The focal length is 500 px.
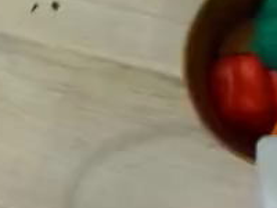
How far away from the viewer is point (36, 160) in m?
0.440

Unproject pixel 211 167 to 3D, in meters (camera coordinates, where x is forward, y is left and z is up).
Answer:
(0.396, -0.057, -0.050)

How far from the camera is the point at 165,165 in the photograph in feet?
1.335

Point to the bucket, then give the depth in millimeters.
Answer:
(206,60), 348 millimeters

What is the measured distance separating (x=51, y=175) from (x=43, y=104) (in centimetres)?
5.9

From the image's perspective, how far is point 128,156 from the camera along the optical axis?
1.371ft

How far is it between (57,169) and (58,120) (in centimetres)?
4.1

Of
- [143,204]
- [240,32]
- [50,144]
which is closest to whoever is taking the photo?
[240,32]

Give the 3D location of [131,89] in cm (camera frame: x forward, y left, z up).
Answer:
(42.7, 0.5, 1.2)

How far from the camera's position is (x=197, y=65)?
0.330 metres

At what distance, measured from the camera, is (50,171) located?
435mm

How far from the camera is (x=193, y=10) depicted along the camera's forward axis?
424 millimetres

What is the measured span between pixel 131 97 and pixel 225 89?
4.14 inches

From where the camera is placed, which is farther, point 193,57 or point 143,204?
point 143,204

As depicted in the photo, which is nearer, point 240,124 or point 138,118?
point 240,124

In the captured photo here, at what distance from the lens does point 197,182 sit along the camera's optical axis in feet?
1.303

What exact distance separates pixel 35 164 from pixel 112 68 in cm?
9.9

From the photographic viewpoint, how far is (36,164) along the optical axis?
0.439 meters
